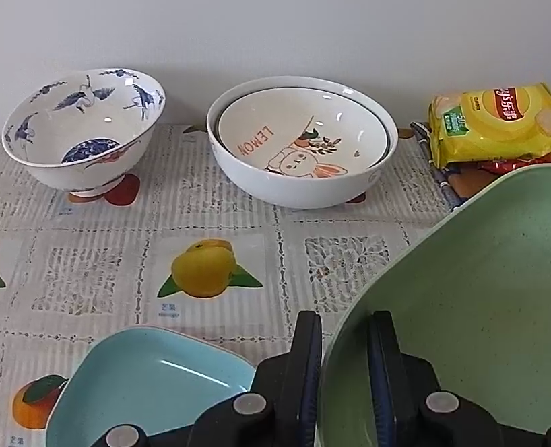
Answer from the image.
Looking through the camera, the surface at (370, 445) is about 113 millimeters away.
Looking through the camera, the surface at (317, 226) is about 398 millimeters away.
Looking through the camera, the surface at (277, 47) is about 473 millimeters away.
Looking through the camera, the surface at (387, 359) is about 92 millimeters away.
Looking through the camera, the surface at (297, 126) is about 488 millimeters away.
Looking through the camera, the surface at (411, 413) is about 73 millimeters away.
